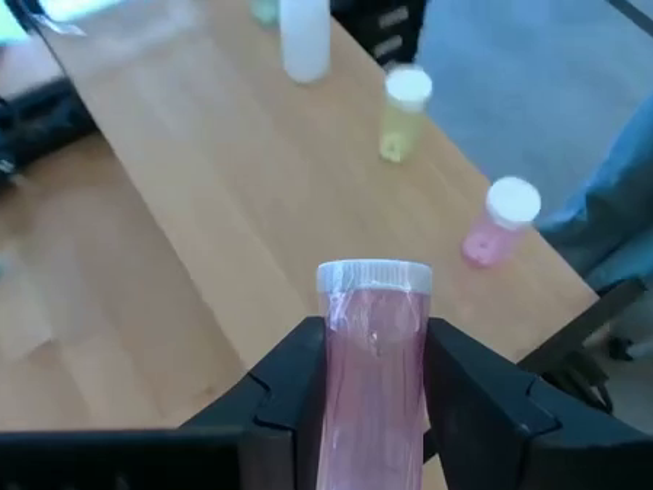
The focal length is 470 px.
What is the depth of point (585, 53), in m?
1.748
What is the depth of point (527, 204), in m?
0.237
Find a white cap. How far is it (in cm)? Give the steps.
Position in the image: (345, 275)
Opposite edges: (317, 275), (431, 277)
Size in the image = √((431 - 317)² + (277 - 275)²) = 114 px
Actual size ≈ 2.7 cm
Distance from the camera = focal length × actual size / size in the image = 470 × 2.7 / 114 = 11.1 cm
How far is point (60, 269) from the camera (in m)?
0.439
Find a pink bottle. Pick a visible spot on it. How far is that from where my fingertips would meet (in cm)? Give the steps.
Where the fingertips would meet: at (378, 348), depth ≈ 11.0 cm
Pink bottle: at (512, 198), depth ≈ 23.9 cm
Ahead = object depth - fingertip depth = 23.9 - 11.0 = 12.9 cm
Right of the fingertips ≈ 8.1 cm
Down from the fingertips ≈ -5.4 cm
Distance = √(ahead² + right² + down²) = √(12.9² + 8.1² + (-5.4)²) = 16.2 cm
